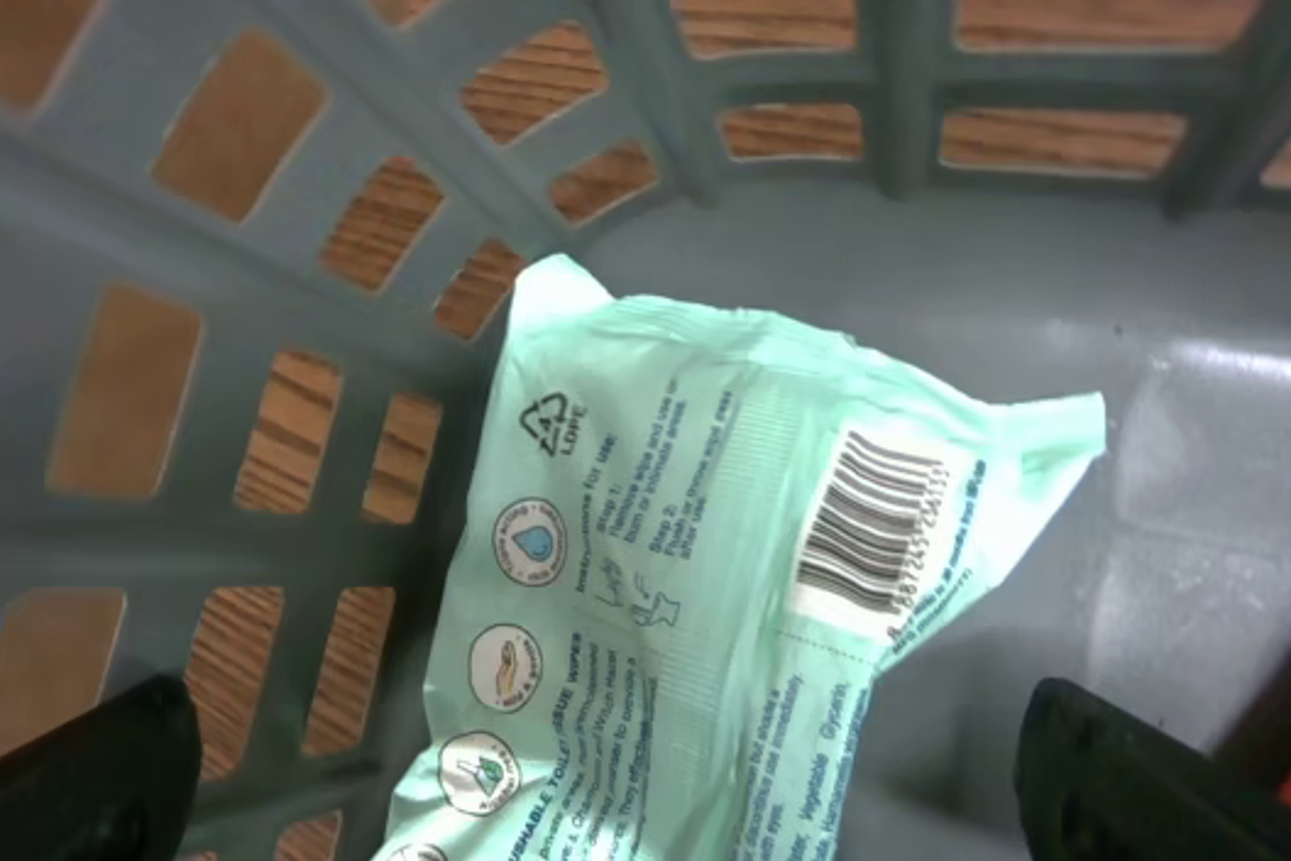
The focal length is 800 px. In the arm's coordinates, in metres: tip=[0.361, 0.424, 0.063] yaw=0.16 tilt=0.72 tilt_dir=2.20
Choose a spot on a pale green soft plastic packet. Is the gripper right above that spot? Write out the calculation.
Pale green soft plastic packet: pixel (715, 563)
Spot straight below the gripper: (622, 708)
Offset right in the picture ~ 0.014 m
Offset up in the picture ~ 0.019 m
Picture right, in the arm's axes = (cos(yaw), sin(yaw)) = (cos(0.16), sin(0.16)) = (0.987, 0.159)
Picture up, in the arm's axes = (-sin(yaw), cos(yaw)) = (-0.159, 0.987)
Move = offset right * picture right + offset up * picture up = 0.014 * (0.987, 0.159) + 0.019 * (-0.159, 0.987) = (0.011, 0.021) m
Goal = tip + move = (0.361, 0.424) + (0.011, 0.021) = (0.372, 0.445) m
Length of the move = sqrt(0.011**2 + 0.021**2) = 0.024 m
Lined up (within 0.02 m)? 0.024 >= 0.02, so no
